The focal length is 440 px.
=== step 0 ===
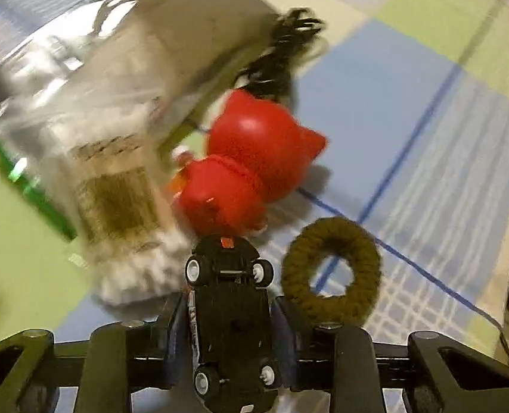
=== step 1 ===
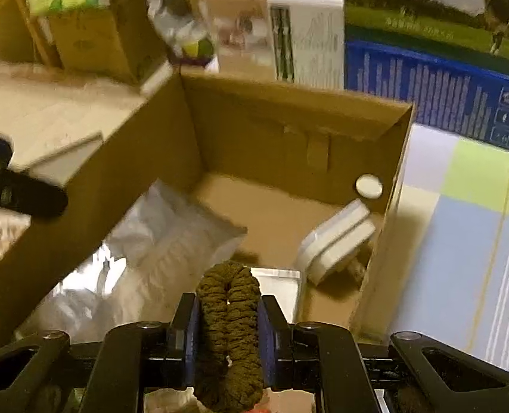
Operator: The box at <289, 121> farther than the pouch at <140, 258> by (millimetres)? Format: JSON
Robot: {"answer_mm": 86}
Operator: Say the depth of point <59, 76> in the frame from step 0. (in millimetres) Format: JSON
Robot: {"answer_mm": 172}
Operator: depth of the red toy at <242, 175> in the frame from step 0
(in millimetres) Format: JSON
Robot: {"answer_mm": 176}
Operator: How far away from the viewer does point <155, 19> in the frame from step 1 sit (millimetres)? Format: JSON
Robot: {"answer_mm": 1084}
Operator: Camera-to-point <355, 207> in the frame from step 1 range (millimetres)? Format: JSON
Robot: {"answer_mm": 338}
